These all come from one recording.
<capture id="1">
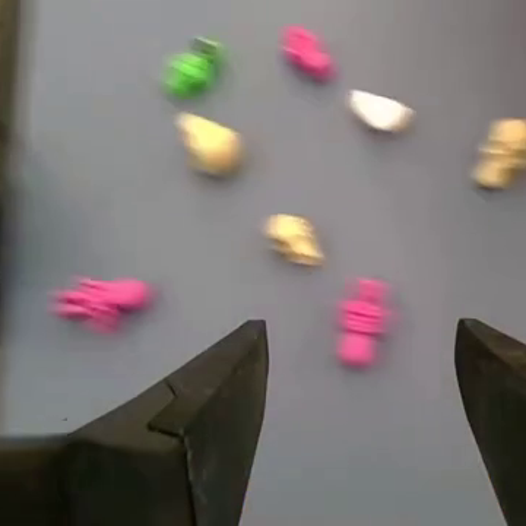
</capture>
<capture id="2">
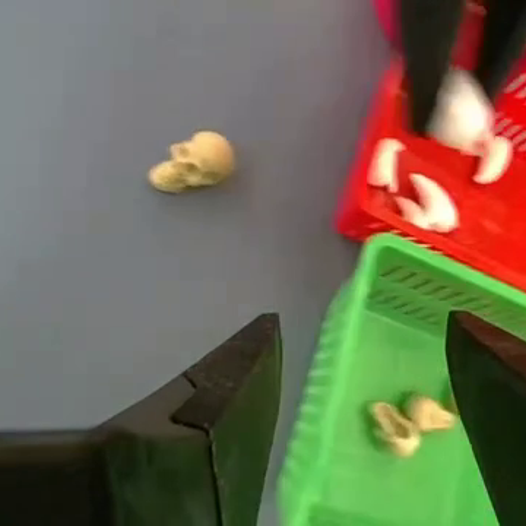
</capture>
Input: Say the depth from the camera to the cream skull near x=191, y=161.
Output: Around 186 mm.
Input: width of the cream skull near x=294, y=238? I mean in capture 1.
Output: Around 20 mm.
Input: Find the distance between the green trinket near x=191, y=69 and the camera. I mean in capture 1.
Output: Around 237 mm.
